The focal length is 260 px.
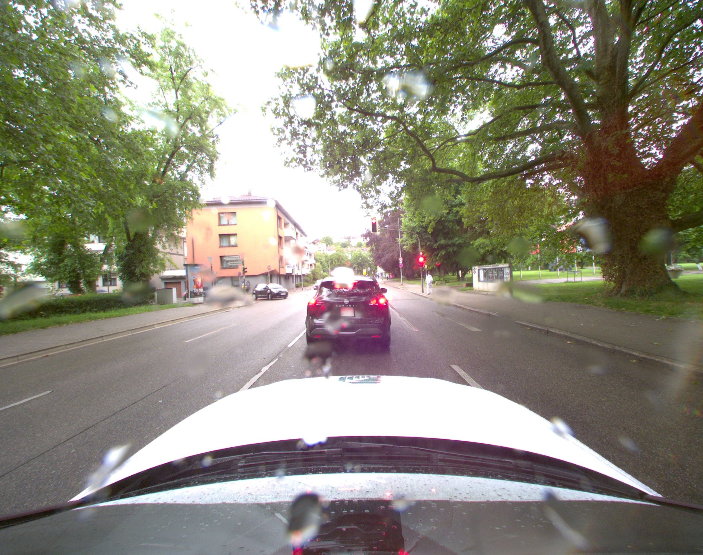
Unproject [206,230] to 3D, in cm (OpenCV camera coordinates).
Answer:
(-1920, -574, 3365)

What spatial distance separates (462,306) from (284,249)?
31.2 m

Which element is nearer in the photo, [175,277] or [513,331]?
[513,331]

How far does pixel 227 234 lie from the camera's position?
112 ft

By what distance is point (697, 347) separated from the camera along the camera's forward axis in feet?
15.1

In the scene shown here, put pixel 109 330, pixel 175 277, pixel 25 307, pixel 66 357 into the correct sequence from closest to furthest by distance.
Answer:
pixel 66 357, pixel 109 330, pixel 25 307, pixel 175 277

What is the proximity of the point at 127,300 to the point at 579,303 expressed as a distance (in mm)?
23506

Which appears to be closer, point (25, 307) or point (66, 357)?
point (66, 357)

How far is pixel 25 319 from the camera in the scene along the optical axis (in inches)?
456

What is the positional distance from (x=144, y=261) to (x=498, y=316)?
70.0ft

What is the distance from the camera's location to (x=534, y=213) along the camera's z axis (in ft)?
56.1

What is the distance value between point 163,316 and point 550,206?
26.0 metres

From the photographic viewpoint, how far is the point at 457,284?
2949cm

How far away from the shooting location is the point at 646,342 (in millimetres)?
5105

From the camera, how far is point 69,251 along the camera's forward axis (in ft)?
56.7

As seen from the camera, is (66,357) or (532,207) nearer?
(66,357)

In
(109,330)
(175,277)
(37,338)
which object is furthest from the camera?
(175,277)

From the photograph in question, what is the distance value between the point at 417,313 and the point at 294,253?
33.3 metres

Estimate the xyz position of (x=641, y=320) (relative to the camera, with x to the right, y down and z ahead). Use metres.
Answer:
(7.27, 1.13, 6.72)

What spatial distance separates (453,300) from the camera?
14874 mm

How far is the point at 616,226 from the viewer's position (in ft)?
30.3

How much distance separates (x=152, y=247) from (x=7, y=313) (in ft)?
23.7

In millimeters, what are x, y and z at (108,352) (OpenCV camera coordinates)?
(-6114, 1864, 6483)
